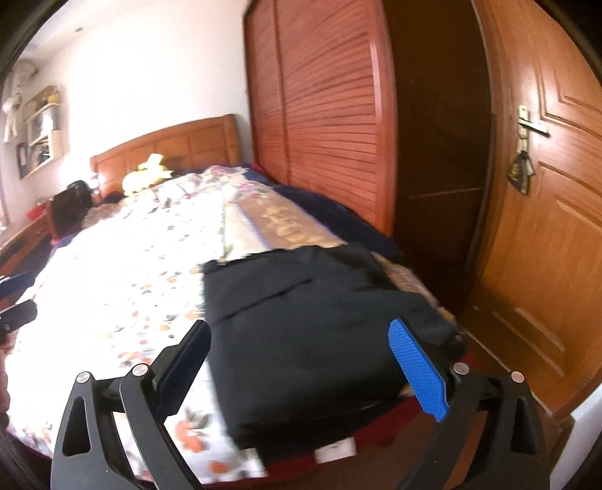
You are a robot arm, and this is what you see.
<question>Checking: how far is the bed at x=124, y=271 from the folded black garment at x=309, y=332, in millimetres? No need to be exact.</question>
<answer>654</answer>
<question>Checking: how far is the bed at x=124, y=271 from my camera right now, in millimetres? No need to be exact.</question>
<answer>560</answer>
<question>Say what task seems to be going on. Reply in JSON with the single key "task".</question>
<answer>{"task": "handling or folding a piece of black fabric on a bed"}</answer>
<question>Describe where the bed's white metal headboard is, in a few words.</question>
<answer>The headboard is brown and looks wooden; it's against the back wall.</answer>
<question>The spot at pixel x=238, y=210 and the spot at pixel x=333, y=272: distance, in millimetres? No need to be exact.</question>
<answer>561</answer>
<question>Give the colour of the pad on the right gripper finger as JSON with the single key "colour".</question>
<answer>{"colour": "blue"}</answer>
